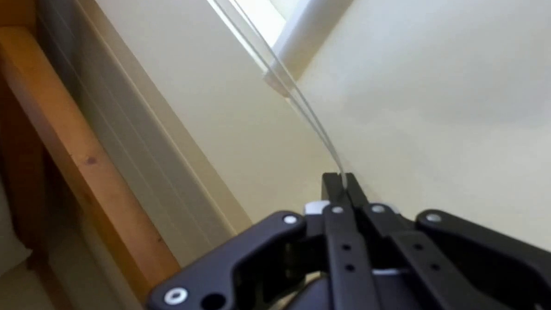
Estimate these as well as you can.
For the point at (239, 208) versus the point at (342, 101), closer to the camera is the point at (342, 101).
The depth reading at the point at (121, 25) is 41.5 cm.
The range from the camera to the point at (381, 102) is 21.8 cm.
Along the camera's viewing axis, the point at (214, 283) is 9.0 cm out.
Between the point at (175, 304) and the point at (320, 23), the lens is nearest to the point at (175, 304).
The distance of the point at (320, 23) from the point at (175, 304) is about 17.9 cm.
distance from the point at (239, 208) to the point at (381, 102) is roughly 24.2 cm
